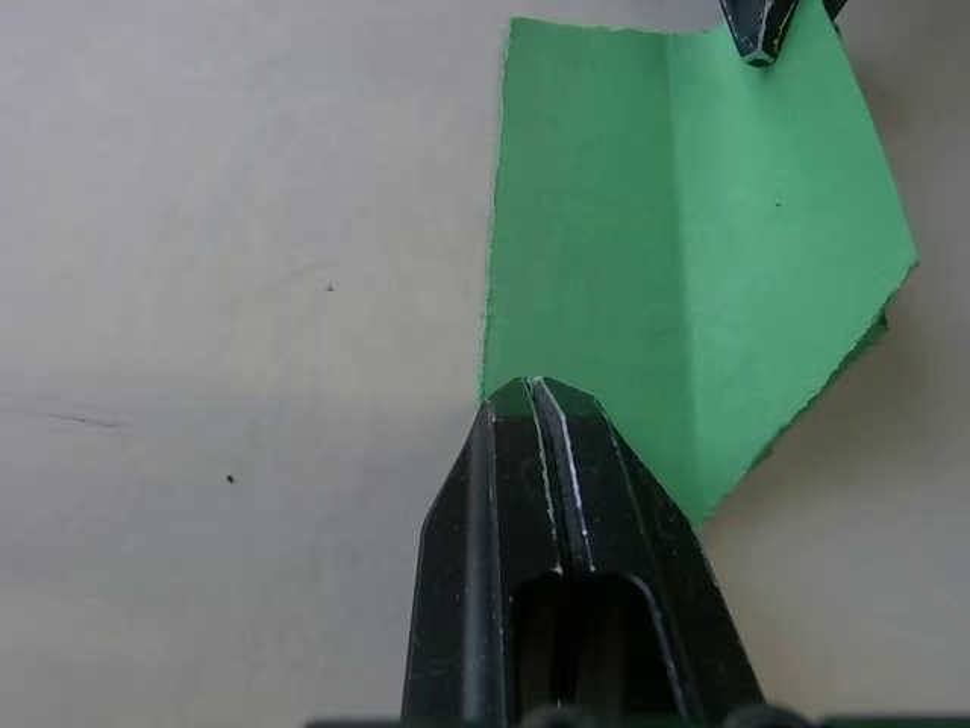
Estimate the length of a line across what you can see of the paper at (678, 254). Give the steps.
Real size ≈ 6.7 cm
Endpoints: (491, 240), (906, 273)
Size in the image = √((906 − 491)² + (273 − 240)²) = 416 px
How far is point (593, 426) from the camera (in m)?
0.077
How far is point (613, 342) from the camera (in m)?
0.107
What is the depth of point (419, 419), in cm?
10.1
